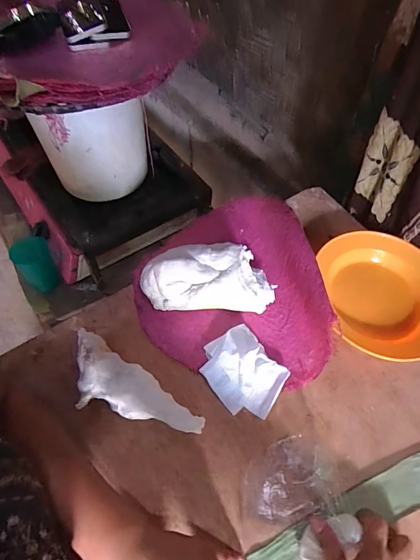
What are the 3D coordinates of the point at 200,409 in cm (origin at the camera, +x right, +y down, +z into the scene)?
(-1.3, 17.6, 48.4)

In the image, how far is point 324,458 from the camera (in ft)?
1.492

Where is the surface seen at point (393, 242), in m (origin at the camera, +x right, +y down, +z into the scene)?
(0.309, -0.064, 0.597)

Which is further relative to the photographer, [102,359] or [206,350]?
[206,350]

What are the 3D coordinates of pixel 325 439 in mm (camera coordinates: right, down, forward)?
(153, 210, 469)

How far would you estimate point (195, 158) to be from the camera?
1150 millimetres

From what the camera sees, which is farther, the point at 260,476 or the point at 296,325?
the point at 296,325

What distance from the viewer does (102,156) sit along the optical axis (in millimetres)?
655

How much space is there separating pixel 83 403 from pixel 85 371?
0.127 ft

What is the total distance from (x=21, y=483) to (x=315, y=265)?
42.9 cm

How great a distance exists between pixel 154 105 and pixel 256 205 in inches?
27.65

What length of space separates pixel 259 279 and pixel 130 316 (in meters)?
0.203

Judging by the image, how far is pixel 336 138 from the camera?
80.1cm

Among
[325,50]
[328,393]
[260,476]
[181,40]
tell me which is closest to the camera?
[260,476]

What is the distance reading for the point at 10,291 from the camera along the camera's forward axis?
161.3 cm

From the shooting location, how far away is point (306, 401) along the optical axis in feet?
1.611

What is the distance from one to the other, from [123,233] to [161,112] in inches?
23.63

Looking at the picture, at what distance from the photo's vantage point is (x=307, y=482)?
1.421 feet

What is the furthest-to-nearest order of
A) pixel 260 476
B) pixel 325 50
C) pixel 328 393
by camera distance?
pixel 325 50
pixel 328 393
pixel 260 476

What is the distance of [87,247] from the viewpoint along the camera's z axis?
705 millimetres

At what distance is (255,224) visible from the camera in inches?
24.44

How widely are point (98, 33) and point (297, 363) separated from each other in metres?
0.589

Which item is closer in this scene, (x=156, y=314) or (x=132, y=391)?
(x=132, y=391)
